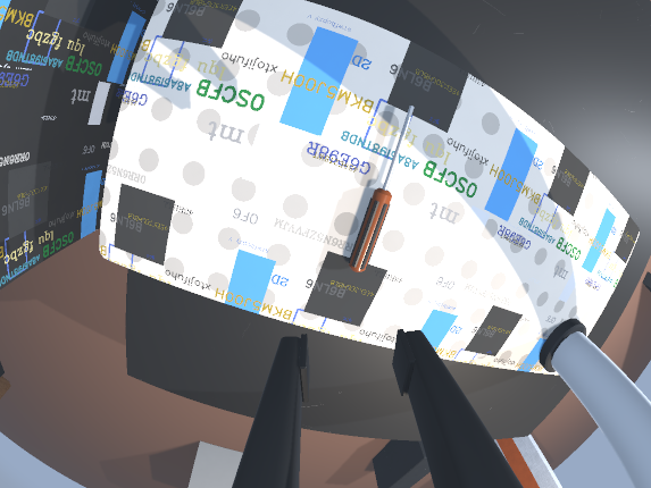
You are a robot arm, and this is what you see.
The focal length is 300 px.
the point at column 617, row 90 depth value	215mm
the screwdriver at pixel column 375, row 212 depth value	237mm
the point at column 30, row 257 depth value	357mm
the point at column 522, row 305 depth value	304mm
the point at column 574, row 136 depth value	237mm
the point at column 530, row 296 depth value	301mm
